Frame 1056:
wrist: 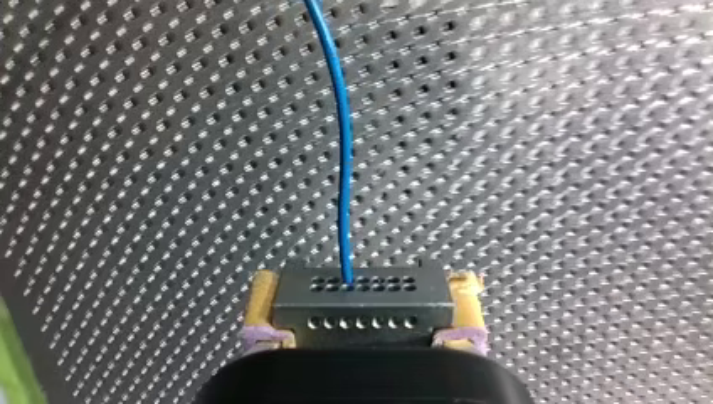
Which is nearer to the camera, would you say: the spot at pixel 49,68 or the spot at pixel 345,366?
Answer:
the spot at pixel 345,366
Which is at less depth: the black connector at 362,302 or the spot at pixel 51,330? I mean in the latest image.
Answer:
the black connector at 362,302
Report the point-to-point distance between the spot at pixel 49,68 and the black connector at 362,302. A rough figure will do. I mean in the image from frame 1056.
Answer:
37 centimeters
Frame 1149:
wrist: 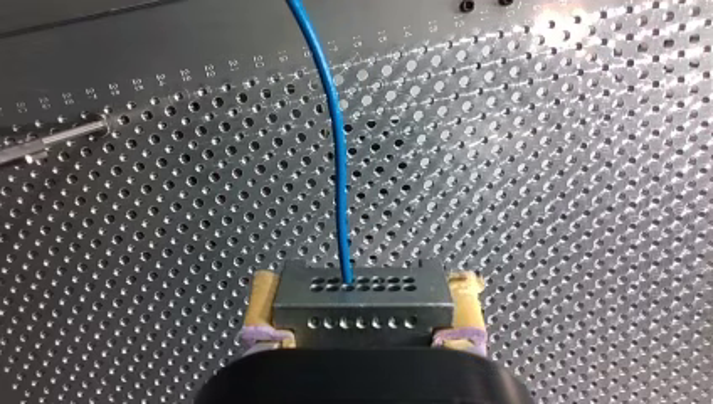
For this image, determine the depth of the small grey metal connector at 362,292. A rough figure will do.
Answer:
11 centimeters
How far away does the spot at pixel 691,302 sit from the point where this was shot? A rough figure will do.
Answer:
47 centimeters
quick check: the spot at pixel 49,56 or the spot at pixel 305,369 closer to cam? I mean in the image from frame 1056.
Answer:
the spot at pixel 305,369
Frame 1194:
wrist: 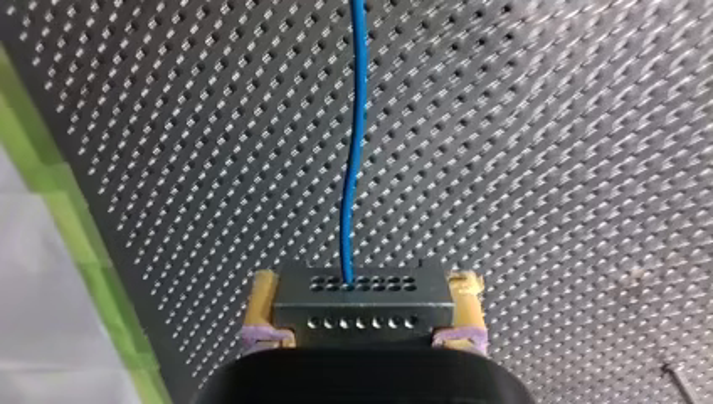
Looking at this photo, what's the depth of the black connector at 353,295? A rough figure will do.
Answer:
11 centimeters
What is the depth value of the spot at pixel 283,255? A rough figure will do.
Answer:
49 centimeters
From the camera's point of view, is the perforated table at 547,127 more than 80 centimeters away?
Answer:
no
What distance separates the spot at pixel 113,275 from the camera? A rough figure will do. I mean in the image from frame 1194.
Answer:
52 centimeters
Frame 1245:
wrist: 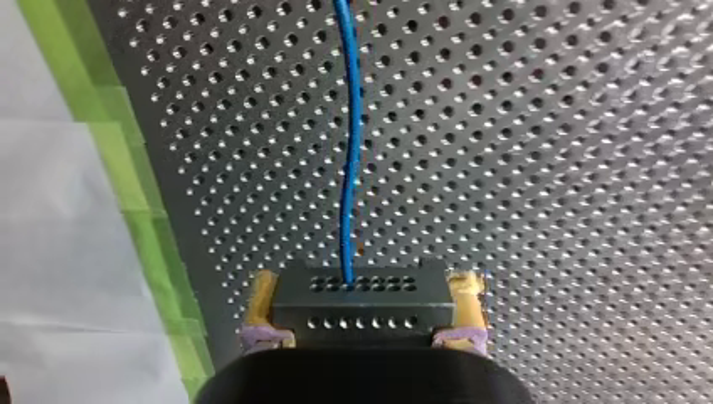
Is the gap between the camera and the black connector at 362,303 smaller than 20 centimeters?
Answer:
yes
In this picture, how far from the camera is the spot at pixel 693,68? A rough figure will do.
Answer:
33 centimeters
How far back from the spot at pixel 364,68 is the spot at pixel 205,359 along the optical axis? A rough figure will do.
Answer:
18 centimeters
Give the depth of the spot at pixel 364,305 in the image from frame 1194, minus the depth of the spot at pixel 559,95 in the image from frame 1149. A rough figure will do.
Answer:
-30 centimeters
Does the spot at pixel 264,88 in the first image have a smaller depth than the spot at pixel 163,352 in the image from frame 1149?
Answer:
yes
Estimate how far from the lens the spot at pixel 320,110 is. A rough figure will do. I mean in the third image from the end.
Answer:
42 centimeters
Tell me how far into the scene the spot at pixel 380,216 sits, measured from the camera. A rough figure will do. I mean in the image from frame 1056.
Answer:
42 centimeters
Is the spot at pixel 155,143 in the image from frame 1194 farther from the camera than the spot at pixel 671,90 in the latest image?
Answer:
yes
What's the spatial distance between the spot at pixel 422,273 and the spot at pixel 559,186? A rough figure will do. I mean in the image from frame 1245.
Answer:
29 centimeters
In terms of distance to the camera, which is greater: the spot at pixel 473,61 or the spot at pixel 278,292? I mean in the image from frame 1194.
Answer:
the spot at pixel 473,61
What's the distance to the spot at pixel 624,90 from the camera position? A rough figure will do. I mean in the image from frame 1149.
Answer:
41 centimeters
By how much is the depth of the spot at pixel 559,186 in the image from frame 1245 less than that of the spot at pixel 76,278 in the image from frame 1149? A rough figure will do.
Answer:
9 centimeters
